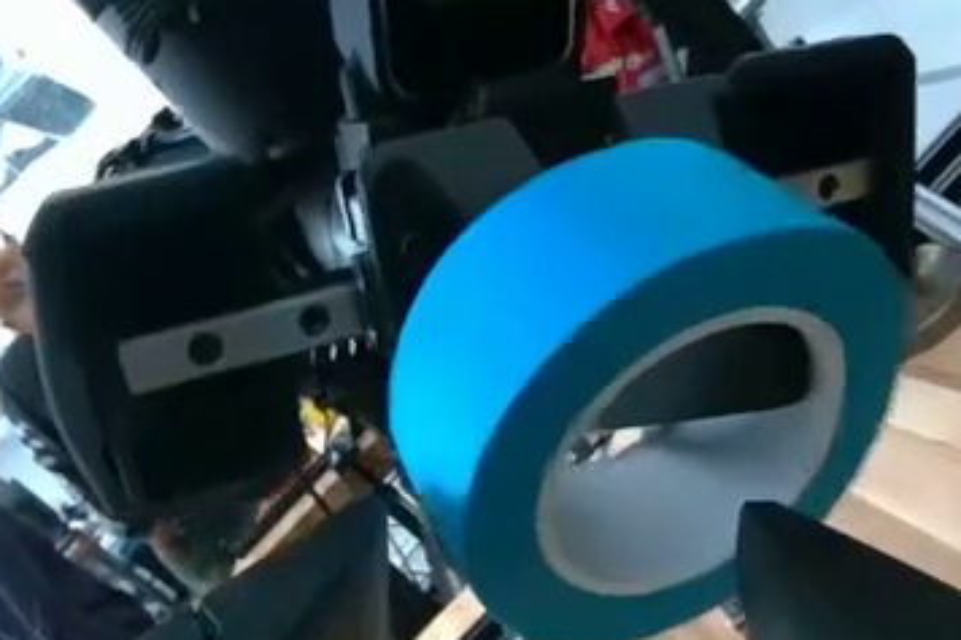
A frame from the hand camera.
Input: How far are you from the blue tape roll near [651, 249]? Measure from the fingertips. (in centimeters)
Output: 4.1 centimeters.
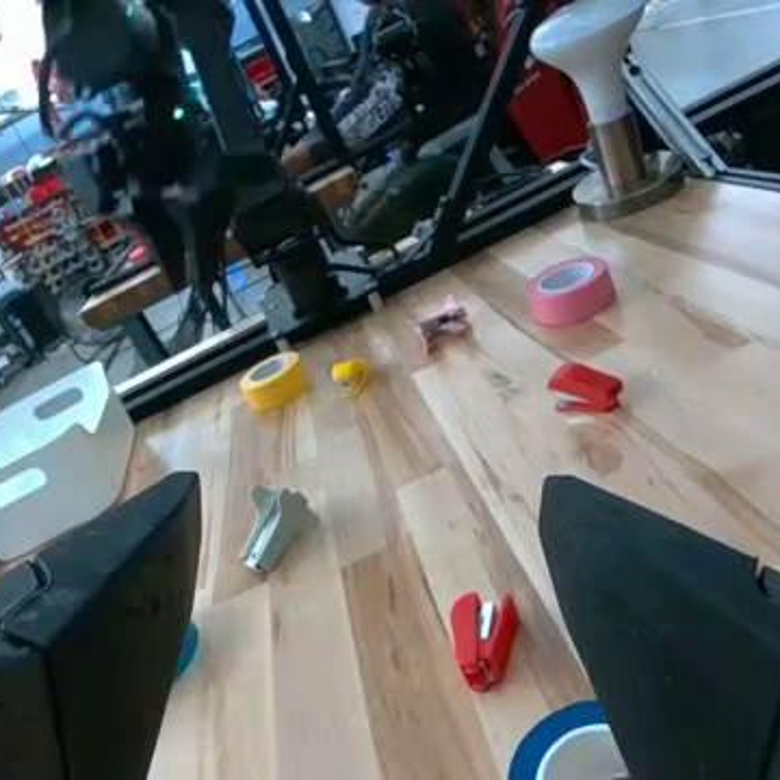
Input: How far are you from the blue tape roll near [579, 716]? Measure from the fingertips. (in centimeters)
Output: 16.5 centimeters.
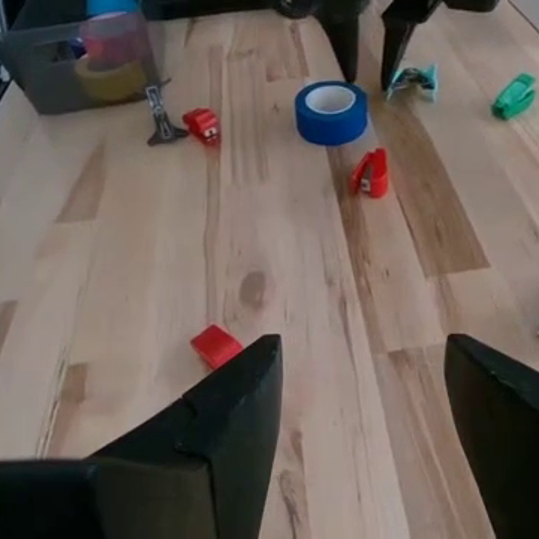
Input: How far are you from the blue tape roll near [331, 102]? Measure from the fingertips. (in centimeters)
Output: 35.9 centimeters.
